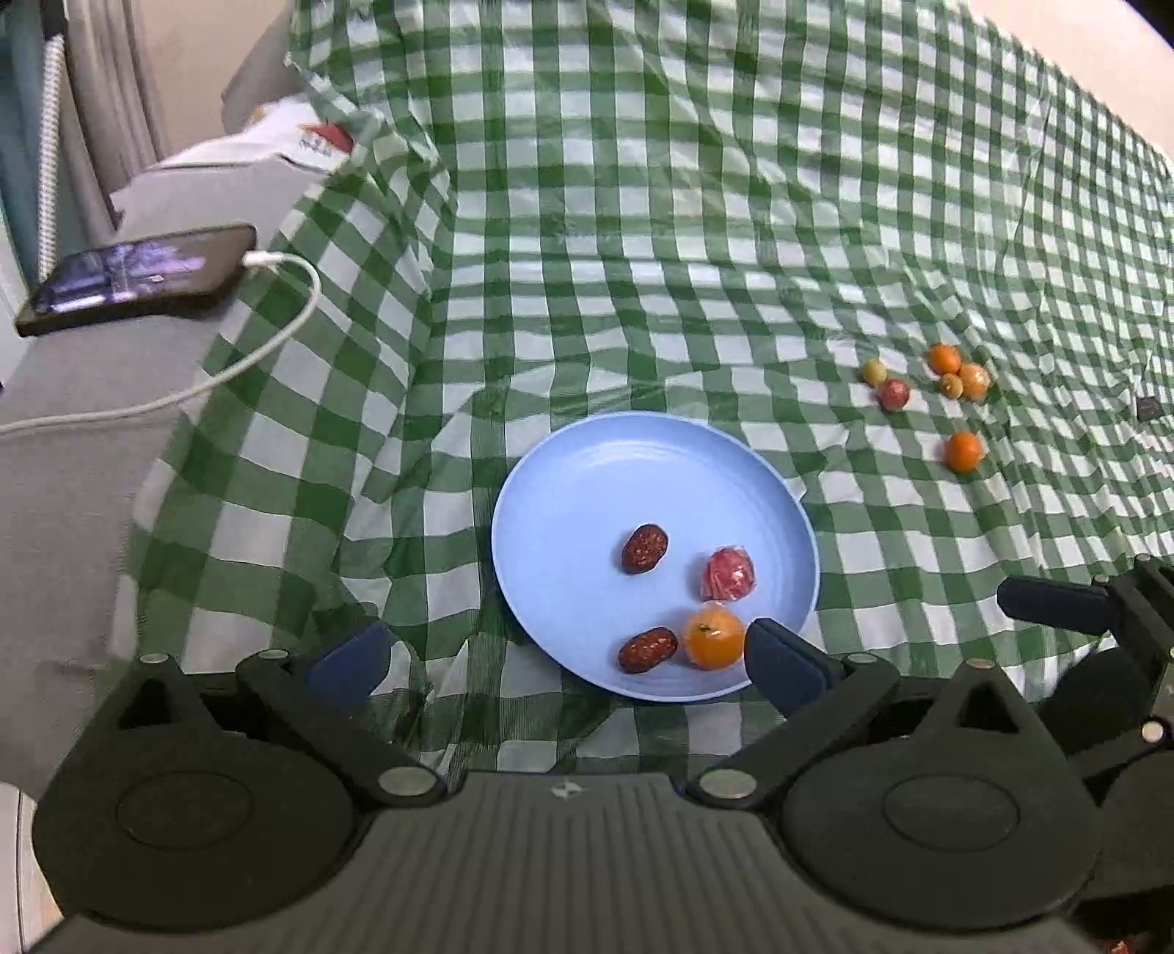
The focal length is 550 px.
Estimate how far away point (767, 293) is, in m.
0.53
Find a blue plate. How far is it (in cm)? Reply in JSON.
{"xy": [605, 475], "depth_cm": 36.3}
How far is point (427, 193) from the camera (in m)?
0.49
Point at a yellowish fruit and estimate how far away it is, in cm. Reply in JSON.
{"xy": [874, 372], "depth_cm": 45.2}
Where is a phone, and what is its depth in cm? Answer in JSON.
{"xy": [181, 273], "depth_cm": 22.3}
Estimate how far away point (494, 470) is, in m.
0.36
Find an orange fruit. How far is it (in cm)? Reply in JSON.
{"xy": [715, 634], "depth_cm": 27.1}
